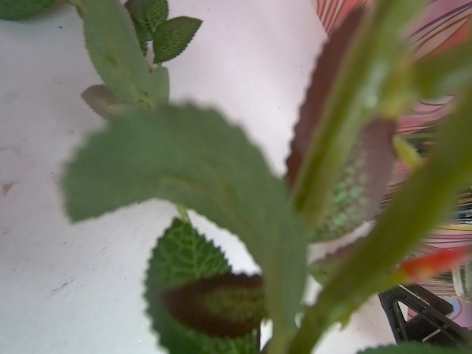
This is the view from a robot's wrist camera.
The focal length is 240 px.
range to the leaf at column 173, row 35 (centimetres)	16
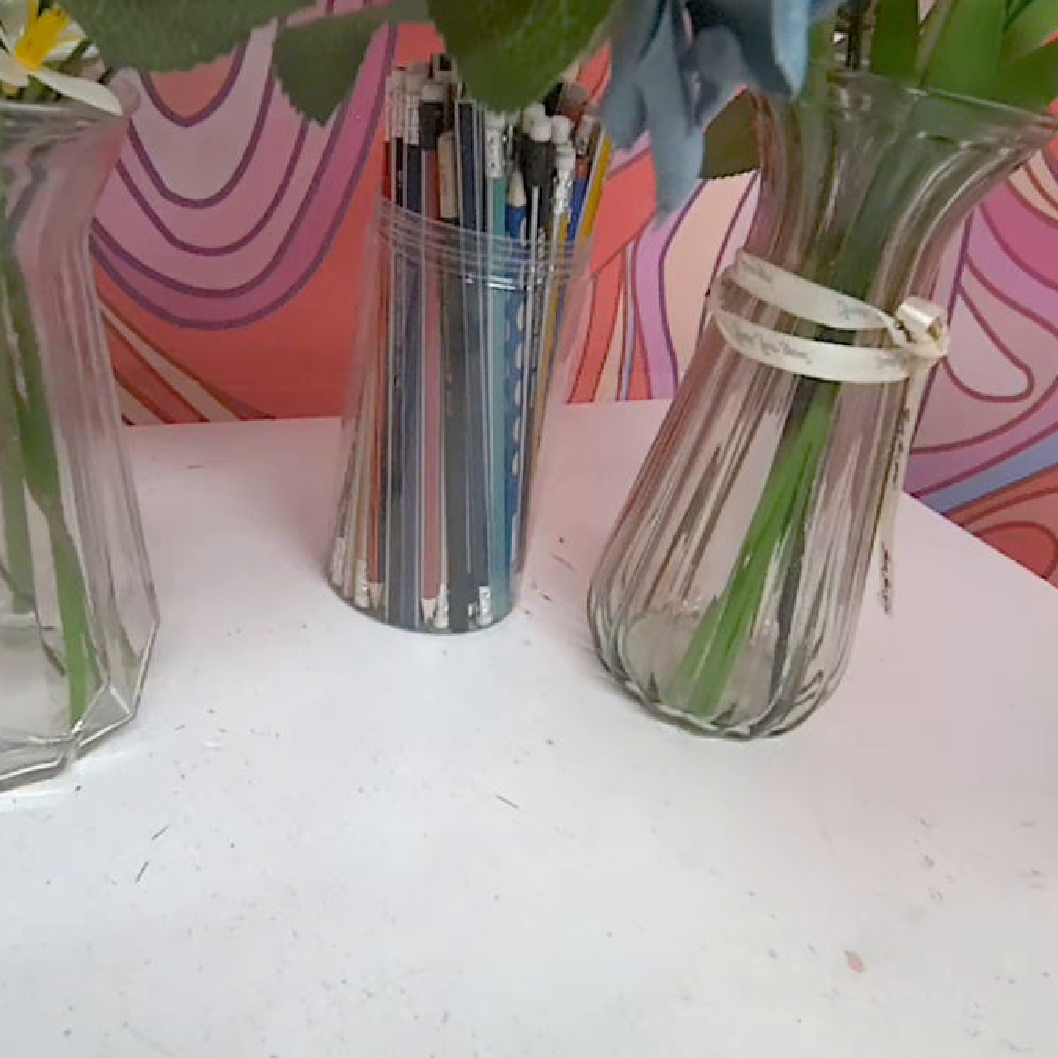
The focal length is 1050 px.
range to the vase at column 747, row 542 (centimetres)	37
